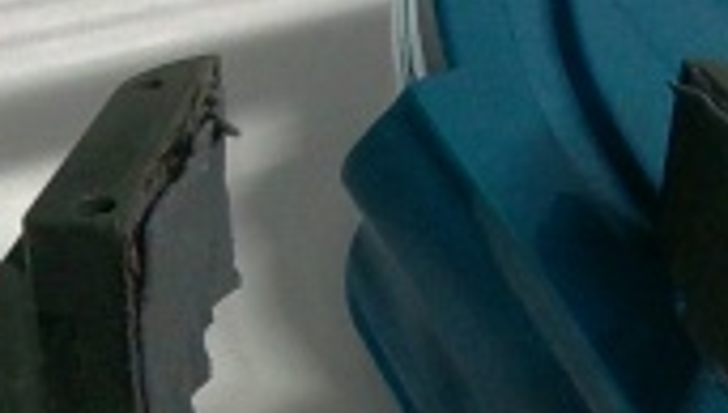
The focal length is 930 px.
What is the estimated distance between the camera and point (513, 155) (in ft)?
0.311

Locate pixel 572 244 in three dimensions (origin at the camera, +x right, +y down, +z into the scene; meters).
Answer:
(0.020, 0.004, 0.091)

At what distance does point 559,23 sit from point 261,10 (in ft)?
0.323

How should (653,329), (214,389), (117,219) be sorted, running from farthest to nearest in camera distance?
(214,389)
(653,329)
(117,219)

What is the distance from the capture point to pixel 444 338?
0.321 ft

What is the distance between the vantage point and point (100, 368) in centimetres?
7.2

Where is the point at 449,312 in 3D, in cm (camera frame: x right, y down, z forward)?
(0.9, 1.1, 9.5)

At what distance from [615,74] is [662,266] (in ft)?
0.091

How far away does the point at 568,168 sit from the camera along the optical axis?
97 mm

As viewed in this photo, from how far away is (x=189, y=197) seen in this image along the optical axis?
3.21 inches

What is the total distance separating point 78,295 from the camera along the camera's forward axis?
2.74 inches

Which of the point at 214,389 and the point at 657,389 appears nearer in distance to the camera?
the point at 657,389

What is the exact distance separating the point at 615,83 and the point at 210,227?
0.170 ft

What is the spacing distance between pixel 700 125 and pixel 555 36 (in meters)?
0.029

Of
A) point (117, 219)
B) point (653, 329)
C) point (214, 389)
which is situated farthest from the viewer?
point (214, 389)

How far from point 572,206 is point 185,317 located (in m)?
0.040

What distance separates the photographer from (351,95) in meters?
0.194

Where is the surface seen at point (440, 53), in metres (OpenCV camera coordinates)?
(0.008, -0.017, 0.100)

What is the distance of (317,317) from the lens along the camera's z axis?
164 mm

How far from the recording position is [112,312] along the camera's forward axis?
0.070m

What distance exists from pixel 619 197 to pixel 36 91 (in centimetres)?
11.1
